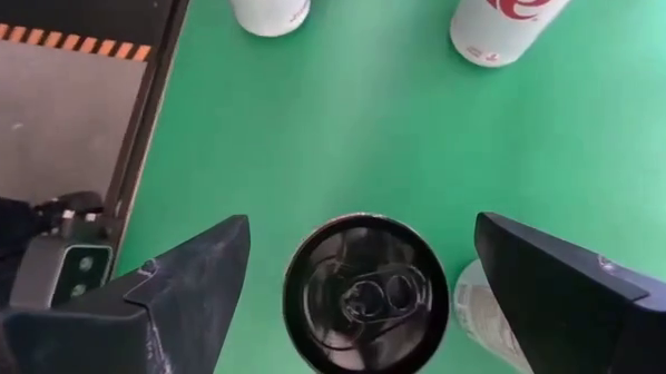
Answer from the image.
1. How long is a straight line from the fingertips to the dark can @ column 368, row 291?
0.8 in from the fingertips.
